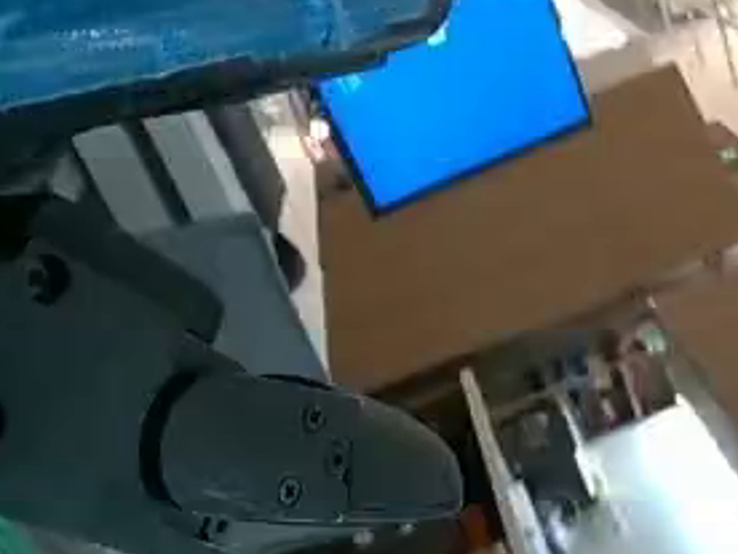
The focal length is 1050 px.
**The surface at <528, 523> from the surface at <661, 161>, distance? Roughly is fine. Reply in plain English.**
From the surface at <528, 523> to the surface at <661, 161> it is 1.7 m.

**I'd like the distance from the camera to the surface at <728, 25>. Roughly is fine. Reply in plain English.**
The surface at <728, 25> is at a depth of 5.0 m.

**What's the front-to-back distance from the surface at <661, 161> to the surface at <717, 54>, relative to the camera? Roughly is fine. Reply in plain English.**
Subtracting the depth of the surface at <661, 161> from that of the surface at <717, 54> gives 1.0 m.

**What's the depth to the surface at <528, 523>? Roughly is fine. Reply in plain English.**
The estimated depth of the surface at <528, 523> from the camera is 3.0 m.

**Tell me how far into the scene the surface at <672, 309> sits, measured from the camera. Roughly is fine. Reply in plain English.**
The camera depth at the surface at <672, 309> is 3.5 m.

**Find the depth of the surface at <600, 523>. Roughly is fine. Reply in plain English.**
The surface at <600, 523> appears at a camera distance of 3.2 m.

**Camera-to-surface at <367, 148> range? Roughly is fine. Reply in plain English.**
The depth of the surface at <367, 148> is 1.5 m.

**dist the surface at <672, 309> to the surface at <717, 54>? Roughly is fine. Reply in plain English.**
A string stretched from the surface at <672, 309> to the surface at <717, 54> would measure 2.1 m.

